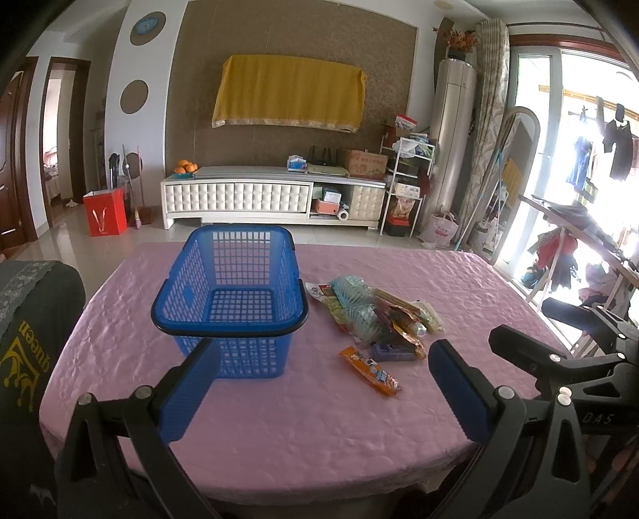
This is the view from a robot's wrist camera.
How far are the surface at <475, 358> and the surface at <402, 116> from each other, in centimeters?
Straight line: 197.9 centimeters.
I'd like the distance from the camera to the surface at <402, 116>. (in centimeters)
About 168.7 centimeters.
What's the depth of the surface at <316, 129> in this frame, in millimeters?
Approximately 1747 millimeters.
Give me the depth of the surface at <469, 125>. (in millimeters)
Approximately 1548 millimeters.
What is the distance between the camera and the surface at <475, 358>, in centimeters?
37.2 centimeters, roughly.
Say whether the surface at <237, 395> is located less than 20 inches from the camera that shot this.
yes
